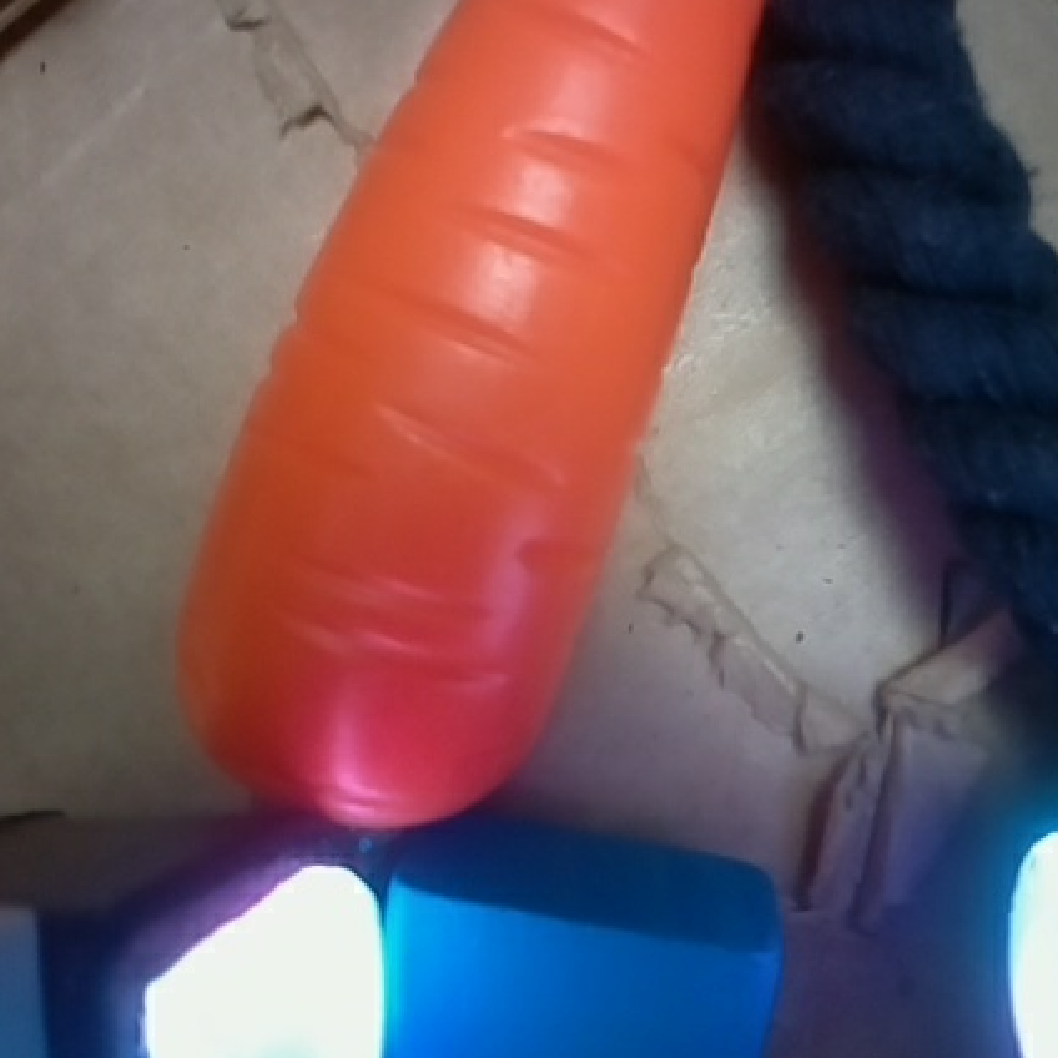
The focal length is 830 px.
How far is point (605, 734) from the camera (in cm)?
9.3
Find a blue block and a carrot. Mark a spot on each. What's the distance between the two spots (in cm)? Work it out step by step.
Blue block: at (580, 979), depth ≈ 7.3 cm
Carrot: at (430, 477), depth ≈ 6.5 cm
Gap in the image plane ≈ 4.5 cm
Depth gap = 7.3 − 6.5 = 0.8 cm
Straight-line distance = √(gap in the image plane² + depth gap²) = √(4.5² + 0.8²) = 4.6 cm
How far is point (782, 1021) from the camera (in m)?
0.098
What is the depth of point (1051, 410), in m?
0.079
